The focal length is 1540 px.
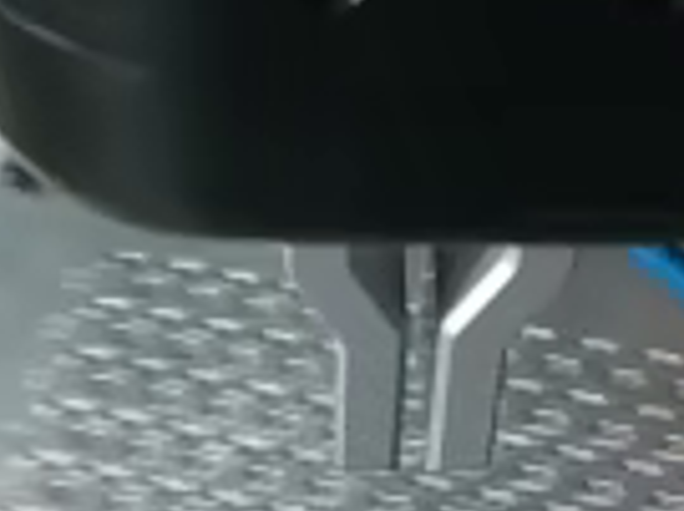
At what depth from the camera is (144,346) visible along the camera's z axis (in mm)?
503

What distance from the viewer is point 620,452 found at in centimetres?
46.4

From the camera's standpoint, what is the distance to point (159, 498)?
18.48 inches

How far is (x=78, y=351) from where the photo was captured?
504 mm

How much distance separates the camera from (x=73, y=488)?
0.47m

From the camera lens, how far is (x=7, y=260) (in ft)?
1.73

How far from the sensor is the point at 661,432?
1.530 ft

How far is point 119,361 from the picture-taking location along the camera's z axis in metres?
0.50
